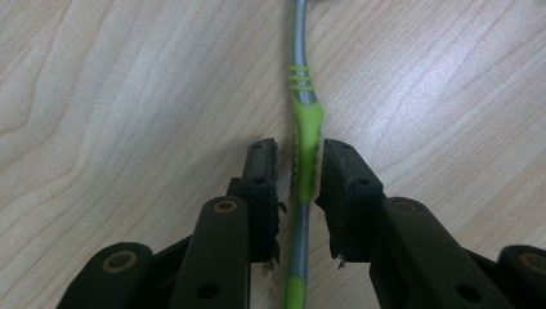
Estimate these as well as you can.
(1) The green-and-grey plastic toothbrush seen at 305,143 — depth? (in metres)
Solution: 0.094 metres.
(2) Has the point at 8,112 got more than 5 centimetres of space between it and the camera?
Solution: Yes.
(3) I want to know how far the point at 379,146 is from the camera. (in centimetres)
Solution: 11.5 centimetres.
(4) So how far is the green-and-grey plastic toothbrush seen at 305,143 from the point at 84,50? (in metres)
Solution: 0.094 metres.
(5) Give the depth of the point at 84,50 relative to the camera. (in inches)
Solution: 4.3 inches.
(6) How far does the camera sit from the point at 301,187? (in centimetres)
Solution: 9.6 centimetres.
